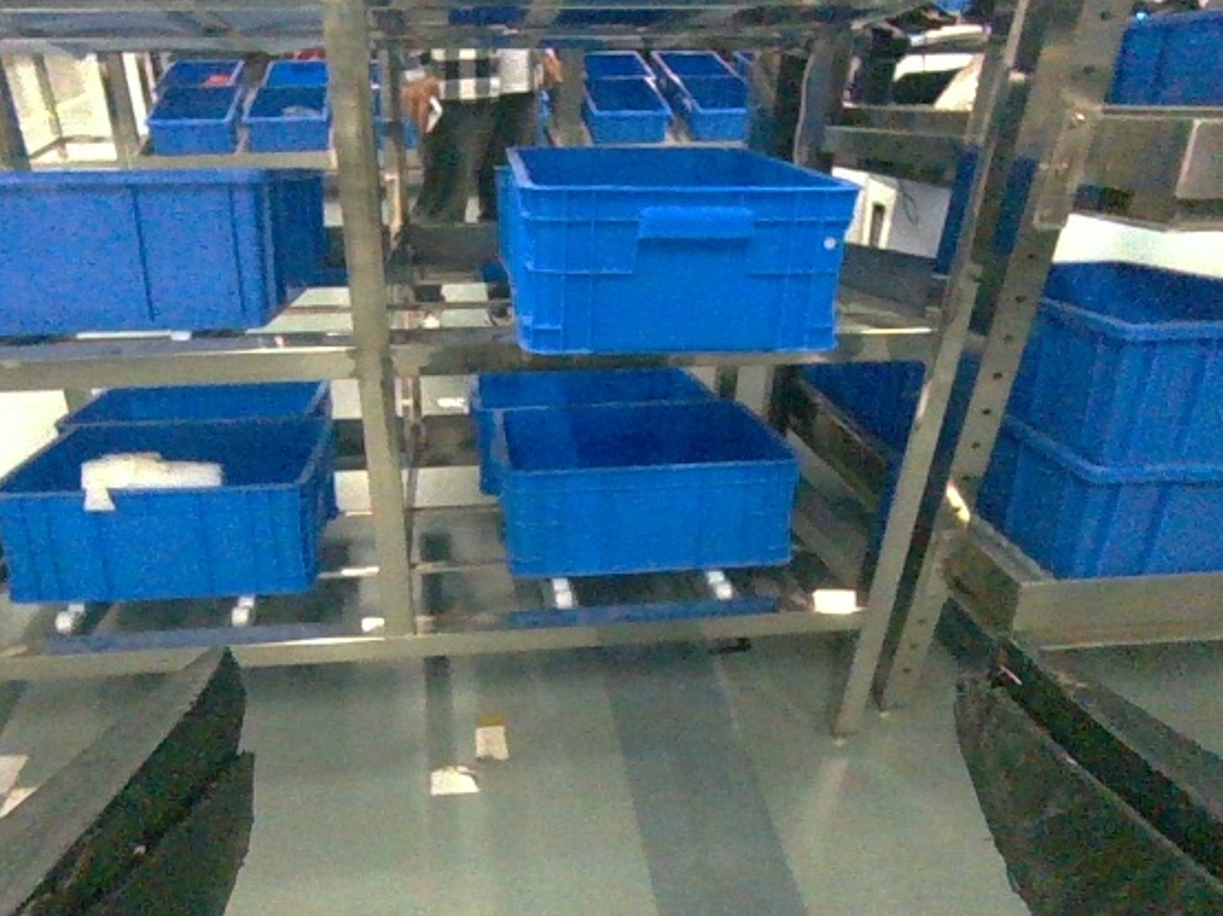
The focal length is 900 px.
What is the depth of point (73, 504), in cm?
117.1
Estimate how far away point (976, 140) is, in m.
0.93
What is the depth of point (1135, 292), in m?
1.40
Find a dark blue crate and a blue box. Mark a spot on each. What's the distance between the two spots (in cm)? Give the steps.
Dark blue crate: at (239, 539), depth ≈ 121.4 cm
Blue box: at (685, 484), depth ≈ 124.6 cm
Difference across the image ≈ 61.5 cm
Depth difference = 124.6 - 121.4 = 3.2 cm
Straight-line distance = √(difference across the image² + depth difference²) = √(61.5² + 3.2²) = 61.6 cm
